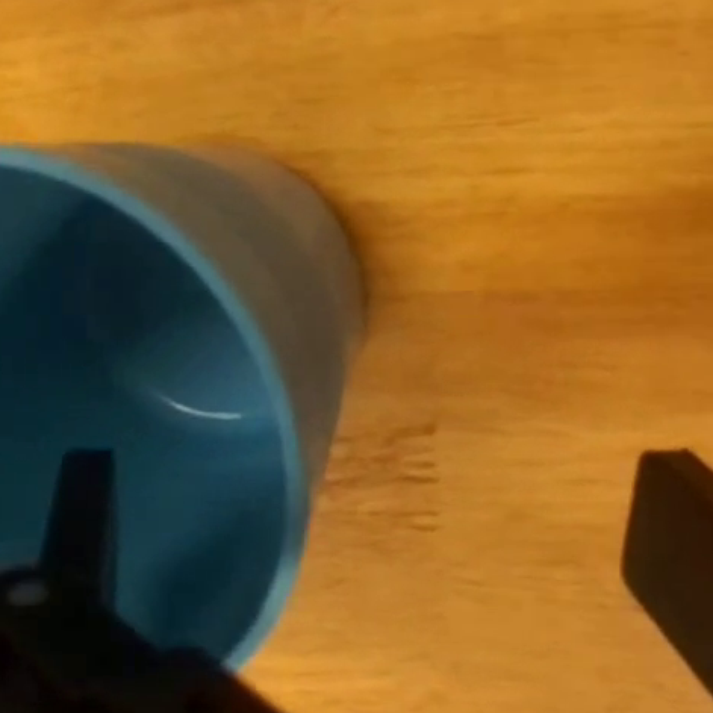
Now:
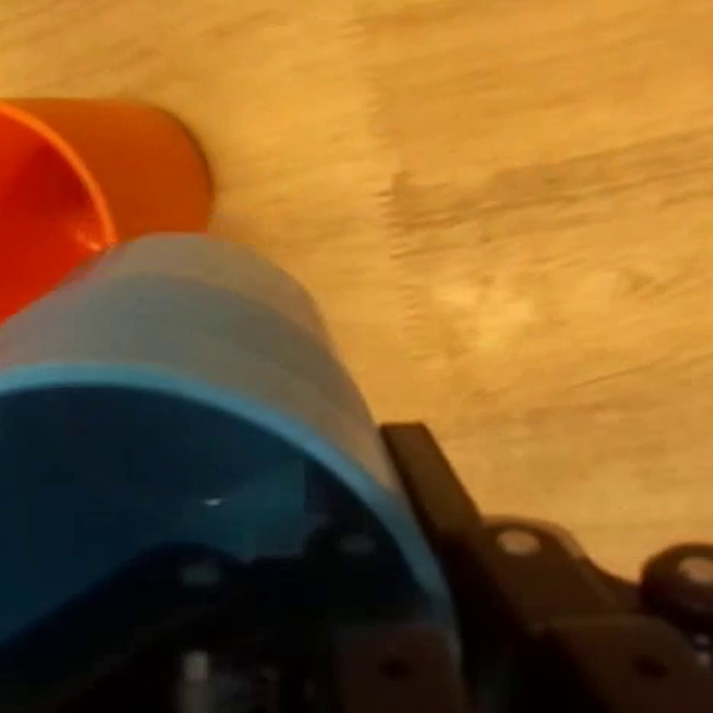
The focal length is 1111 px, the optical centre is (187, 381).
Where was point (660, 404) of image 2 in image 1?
out of view
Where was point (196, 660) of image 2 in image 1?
on the gripper
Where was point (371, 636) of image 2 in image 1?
on the gripper
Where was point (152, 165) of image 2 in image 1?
out of view
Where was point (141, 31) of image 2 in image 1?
out of view
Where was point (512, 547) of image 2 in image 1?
on the gripper
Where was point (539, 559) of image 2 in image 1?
on the gripper
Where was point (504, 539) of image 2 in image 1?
on the gripper
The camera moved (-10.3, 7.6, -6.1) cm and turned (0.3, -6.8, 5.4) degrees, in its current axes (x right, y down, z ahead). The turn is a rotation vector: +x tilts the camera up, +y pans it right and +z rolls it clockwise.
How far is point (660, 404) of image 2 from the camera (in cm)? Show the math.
In image 1: out of view, so can't triangulate
Depth by eye ≈ 31.3 cm
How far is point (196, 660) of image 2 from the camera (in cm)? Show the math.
In image 1: it moves with the camera, so can't triangulate
Depth by eye ≈ 11.5 cm
